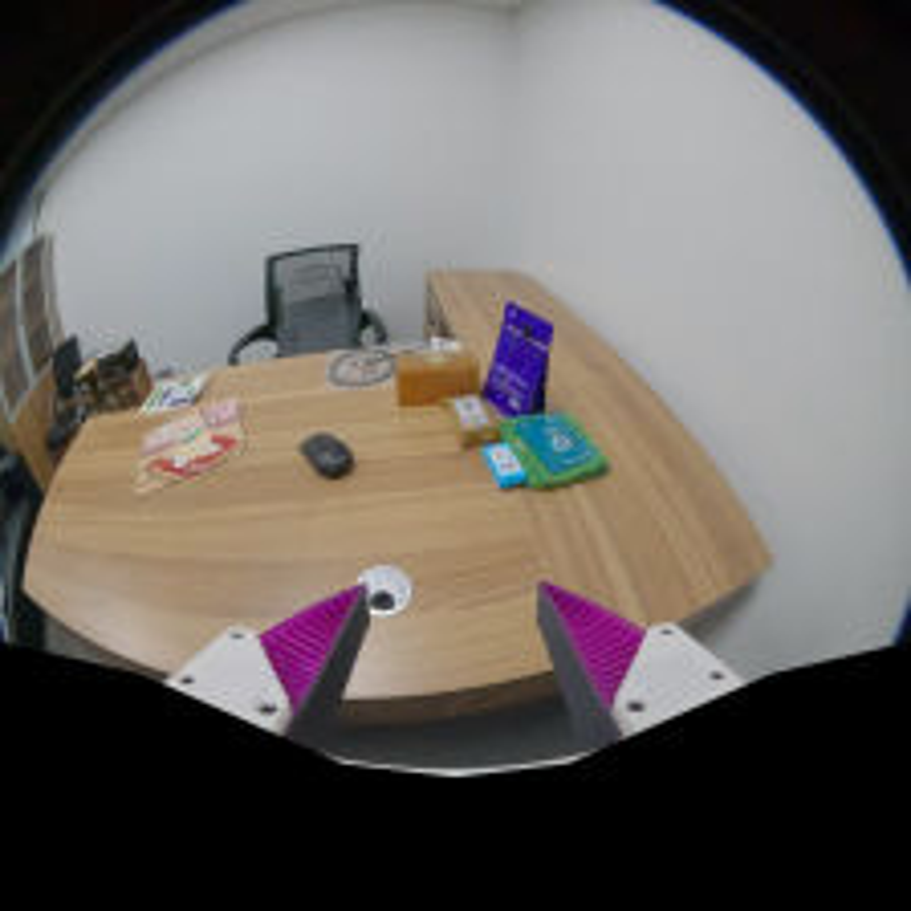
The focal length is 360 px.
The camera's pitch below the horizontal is 44°.
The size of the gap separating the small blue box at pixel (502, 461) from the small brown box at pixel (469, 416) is 0.027 metres.
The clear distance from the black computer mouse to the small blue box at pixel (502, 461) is 0.209 metres.
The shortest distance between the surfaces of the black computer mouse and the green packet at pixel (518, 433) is 0.248 metres.
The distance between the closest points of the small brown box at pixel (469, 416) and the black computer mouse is 0.175 metres.
